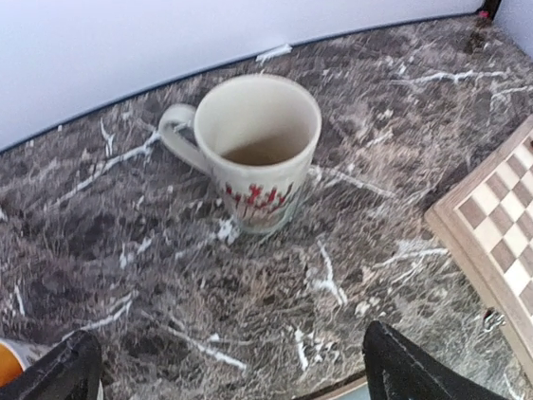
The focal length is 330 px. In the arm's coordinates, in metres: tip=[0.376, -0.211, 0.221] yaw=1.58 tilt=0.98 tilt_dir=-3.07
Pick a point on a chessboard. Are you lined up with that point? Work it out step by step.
Chessboard: pixel (485, 219)
Going straight down, the gripper lands at: (252, 356)
Offset right in the image ≈ 0.265 m
Offset up in the image ≈ 0.103 m
Image right, in the arm's axes = (cos(yaw), sin(yaw)) = (cos(1.58), sin(1.58)) = (-0.009, 1.000)
Image up, in the arm's axes = (-sin(yaw), cos(yaw)) = (-1.000, -0.009)
Move = offset right × image right + offset up × image up = 0.265 × (-0.009, 1.000) + 0.103 × (-1.000, -0.009) = (-0.105, 0.264) m
New position = tip + move = (0.376, -0.211) + (-0.105, 0.264) = (0.271, 0.053) m
Length of the move = √((-0.105)² + 0.264²) = 0.284 m
Lined up (within 0.02 m)? 0.284 ≥ 0.02, so no
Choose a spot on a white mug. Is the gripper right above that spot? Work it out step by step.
White mug: pixel (255, 124)
Going straight down, the gripper lands at: (252, 356)
Offset right in the image ≈ 0.014 m
Offset up in the image ≈ 0.190 m
Image right, in the arm's axes = (cos(yaw), sin(yaw)) = (cos(1.58), sin(1.58)) = (-0.009, 1.000)
Image up, in the arm's axes = (-sin(yaw), cos(yaw)) = (-1.000, -0.009)
Move = offset right × image right + offset up × image up = 0.014 × (-0.009, 1.000) + 0.190 × (-1.000, -0.009) = (-0.190, 0.012) m
New position = tip + move = (0.376, -0.211) + (-0.190, 0.012) = (0.186, -0.199) m
Length of the move = √((-0.190)² + 0.012²) = 0.190 m
Lined up (within 0.02 m)? 0.190 ≥ 0.02, so no
